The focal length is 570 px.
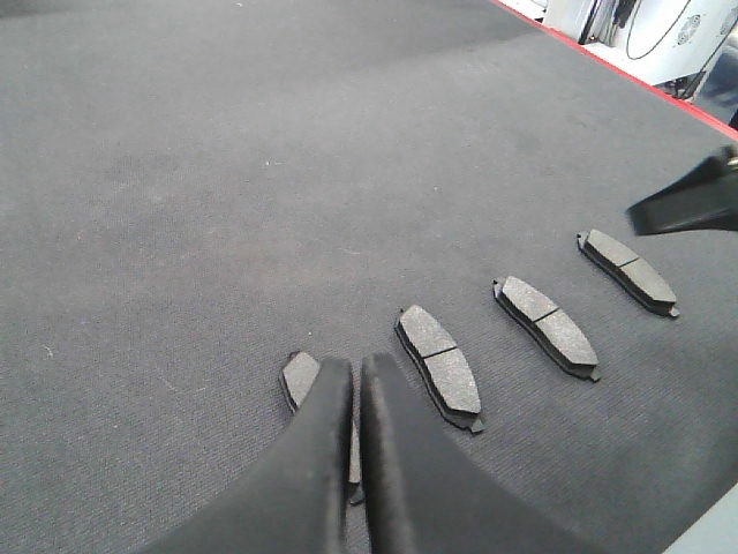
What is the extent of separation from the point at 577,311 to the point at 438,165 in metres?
0.224

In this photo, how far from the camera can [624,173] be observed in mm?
666

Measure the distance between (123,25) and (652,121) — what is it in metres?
0.725

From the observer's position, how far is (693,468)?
40.3cm

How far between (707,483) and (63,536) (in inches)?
16.32

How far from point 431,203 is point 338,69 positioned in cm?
29.0

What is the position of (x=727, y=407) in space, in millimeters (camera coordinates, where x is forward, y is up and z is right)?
(444, -117, 288)

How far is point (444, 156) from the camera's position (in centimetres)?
64.3

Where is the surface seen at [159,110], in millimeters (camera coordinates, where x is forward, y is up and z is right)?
(634, 164, -220)

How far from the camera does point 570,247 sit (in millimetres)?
557

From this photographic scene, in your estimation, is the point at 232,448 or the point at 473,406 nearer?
the point at 232,448

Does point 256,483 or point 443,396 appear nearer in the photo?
point 256,483

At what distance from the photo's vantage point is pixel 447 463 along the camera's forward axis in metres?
0.077

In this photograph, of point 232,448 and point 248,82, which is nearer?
point 232,448

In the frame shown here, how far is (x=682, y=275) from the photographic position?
549 mm

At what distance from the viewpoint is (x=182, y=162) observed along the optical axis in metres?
0.571

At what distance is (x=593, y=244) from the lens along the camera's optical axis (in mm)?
544
